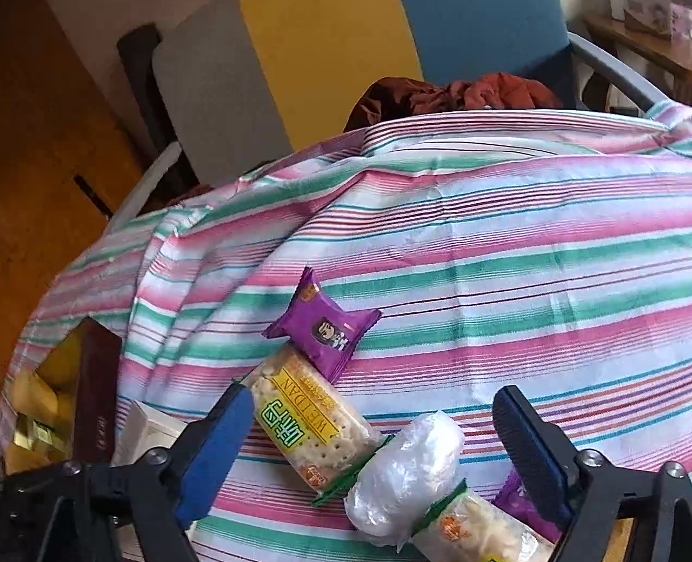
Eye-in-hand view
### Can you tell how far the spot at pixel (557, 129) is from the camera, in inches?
Depth: 11.2 inches.

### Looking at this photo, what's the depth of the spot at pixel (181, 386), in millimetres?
Depth: 246 millimetres.

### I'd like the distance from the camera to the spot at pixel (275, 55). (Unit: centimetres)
Estimated at 68.4 centimetres.

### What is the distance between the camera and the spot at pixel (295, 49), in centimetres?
66.4 centimetres or so.

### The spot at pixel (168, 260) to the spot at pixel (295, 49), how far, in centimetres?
The distance is about 62.0 centimetres.

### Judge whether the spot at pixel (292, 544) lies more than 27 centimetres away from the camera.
No

